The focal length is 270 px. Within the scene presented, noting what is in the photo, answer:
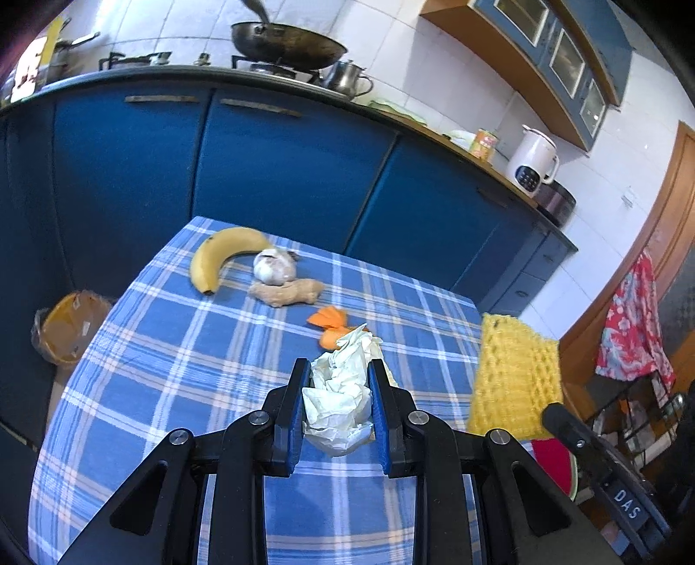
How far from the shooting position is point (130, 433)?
0.14 meters

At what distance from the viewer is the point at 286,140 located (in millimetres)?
444

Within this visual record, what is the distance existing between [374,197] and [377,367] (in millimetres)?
546

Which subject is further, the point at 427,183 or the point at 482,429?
the point at 427,183

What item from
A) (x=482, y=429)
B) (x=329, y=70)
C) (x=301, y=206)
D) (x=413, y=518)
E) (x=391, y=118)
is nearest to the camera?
(x=482, y=429)

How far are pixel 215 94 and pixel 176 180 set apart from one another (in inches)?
7.28

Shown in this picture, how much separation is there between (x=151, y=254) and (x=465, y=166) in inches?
31.51

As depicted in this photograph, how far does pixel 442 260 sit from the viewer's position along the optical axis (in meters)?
0.80

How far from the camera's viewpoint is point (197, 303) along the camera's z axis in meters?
0.27

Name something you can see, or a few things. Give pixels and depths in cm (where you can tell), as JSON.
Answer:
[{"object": "net", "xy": [513, 383]}, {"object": "banana", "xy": [222, 257], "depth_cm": 31.3}, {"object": "blue checked tablecloth", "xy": [174, 370], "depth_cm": 20.4}, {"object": "crumpled white paper wad", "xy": [339, 400], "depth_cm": 10.0}, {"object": "ginger root", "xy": [289, 294], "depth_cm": 31.2}, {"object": "lined basket", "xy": [70, 326]}]

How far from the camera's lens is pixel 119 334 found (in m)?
0.20

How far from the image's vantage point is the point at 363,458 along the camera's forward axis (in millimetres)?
209

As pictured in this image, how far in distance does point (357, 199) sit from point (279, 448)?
1.904ft

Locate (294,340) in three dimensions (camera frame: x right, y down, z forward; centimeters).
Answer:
(-5.1, 4.7, 28.6)

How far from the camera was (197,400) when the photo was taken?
19.3cm

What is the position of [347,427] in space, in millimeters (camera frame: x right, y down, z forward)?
(2, 52, 98)

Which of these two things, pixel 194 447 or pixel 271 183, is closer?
pixel 194 447

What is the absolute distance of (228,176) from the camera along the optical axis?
45.9 centimetres
